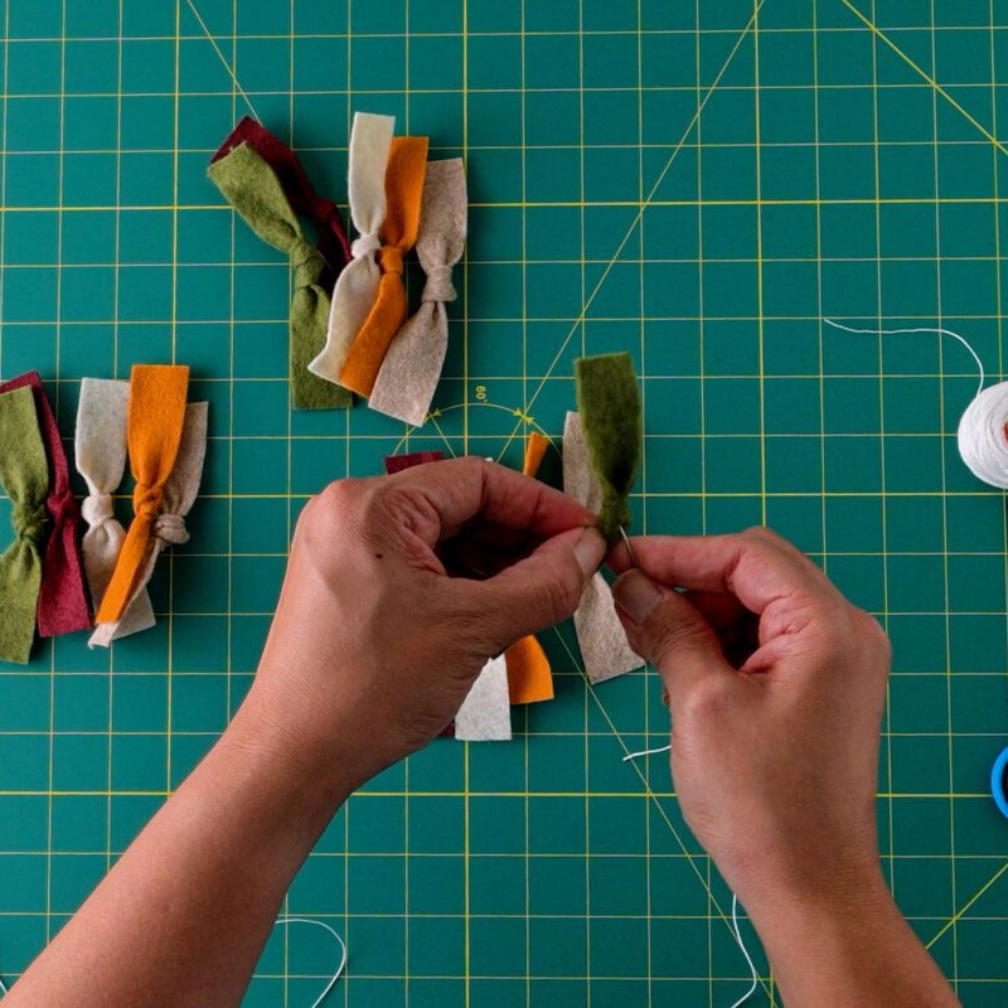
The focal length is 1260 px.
Question: Camera distance of the green felt bow at 28,528?
Answer: About 21.9 inches.

Question: What's the distance to the orange felt bow at 528,649 from the camera position?
Answer: About 21.3 inches.

Question: Compute the depth of pixel 963,355 in camera coordinates.
Answer: About 21.9 inches.

Question: Does the maroon felt bow at 63,528 sit beyond the 50 inches mark from the camera? (yes/no)
Answer: No.

Question: Out of pixel 22,15 and pixel 805,728, which is closer in?
Answer: Pixel 805,728.

Question: How far away does pixel 746,72 sit from the point where this was shot?
Answer: About 22.3 inches.

